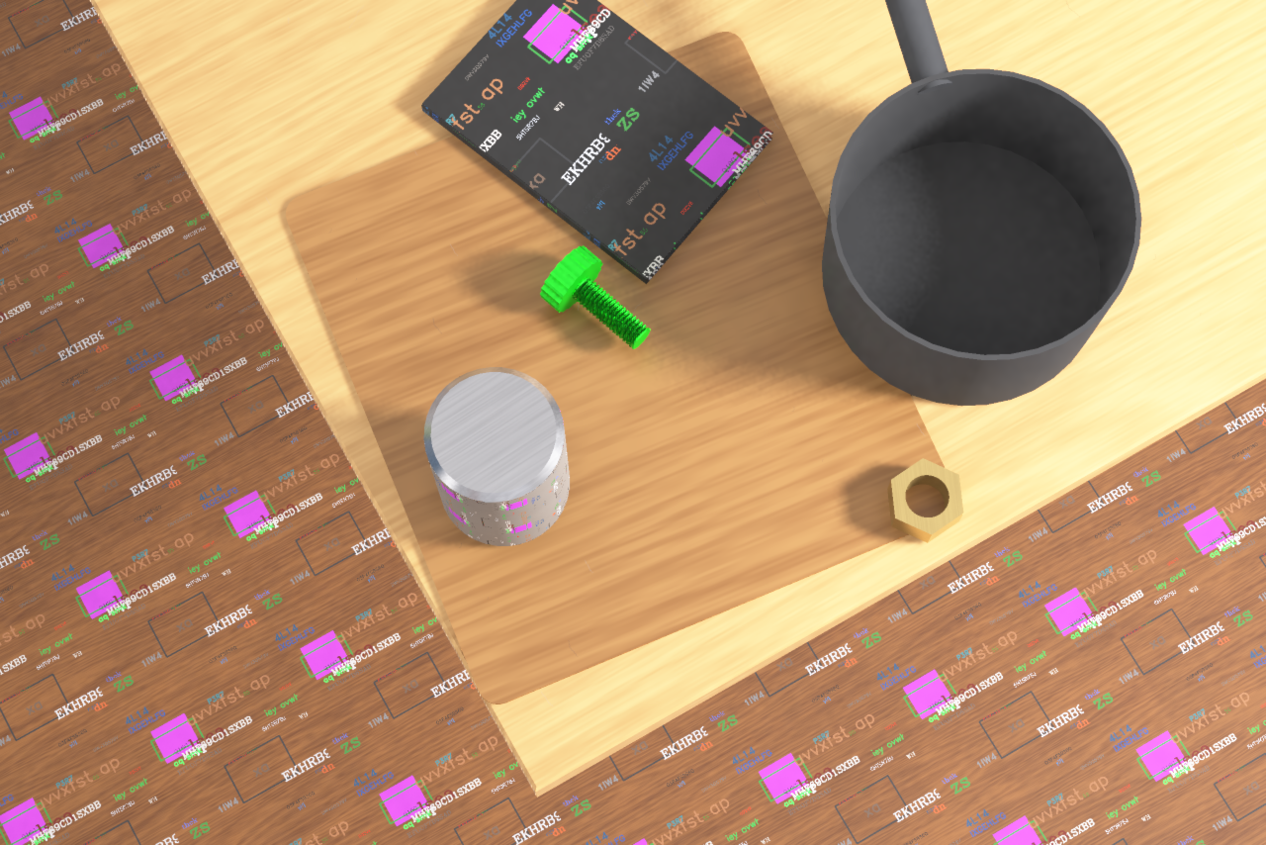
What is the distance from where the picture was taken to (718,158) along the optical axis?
55.03 inches

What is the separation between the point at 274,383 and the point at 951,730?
0.706 m

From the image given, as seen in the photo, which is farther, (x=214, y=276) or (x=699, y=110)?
(x=214, y=276)

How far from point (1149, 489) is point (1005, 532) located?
0.142 meters

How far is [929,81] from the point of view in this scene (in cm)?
131.9

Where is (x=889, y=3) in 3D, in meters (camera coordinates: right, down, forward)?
(0.143, -0.234, 1.329)

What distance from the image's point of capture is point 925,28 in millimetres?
1323

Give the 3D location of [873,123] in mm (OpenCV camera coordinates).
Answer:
(134, -167, 1324)

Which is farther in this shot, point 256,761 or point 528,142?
point 256,761

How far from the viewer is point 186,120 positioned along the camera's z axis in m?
1.419

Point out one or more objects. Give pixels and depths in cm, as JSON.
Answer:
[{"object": "nut", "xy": [936, 480], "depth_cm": 133.9}, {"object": "book", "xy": [598, 127], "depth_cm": 140.4}]

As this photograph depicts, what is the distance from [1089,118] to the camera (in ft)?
4.310

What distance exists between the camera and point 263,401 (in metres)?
2.233

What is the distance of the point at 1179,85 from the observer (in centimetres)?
142.3

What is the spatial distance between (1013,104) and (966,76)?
0.042m

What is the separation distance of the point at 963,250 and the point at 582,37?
0.854 feet

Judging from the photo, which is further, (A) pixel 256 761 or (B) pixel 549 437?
(A) pixel 256 761

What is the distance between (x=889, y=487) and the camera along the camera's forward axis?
134.1 centimetres
